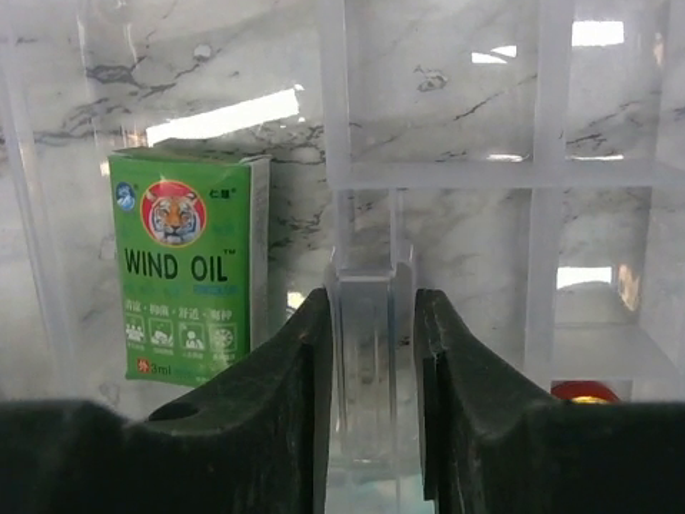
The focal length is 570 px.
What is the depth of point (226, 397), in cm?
7.9
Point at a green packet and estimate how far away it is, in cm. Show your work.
Location: (189, 206)
Edge pixels: (119, 266), (266, 266)
Span in the image = 266 - 119 = 147 px
Real span ≈ 3.4 cm
Depth = focal length * real span / span in the image = 570 * 3.4 / 147 = 13.2 cm
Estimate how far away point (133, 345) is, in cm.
13.6
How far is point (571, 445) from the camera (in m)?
0.03
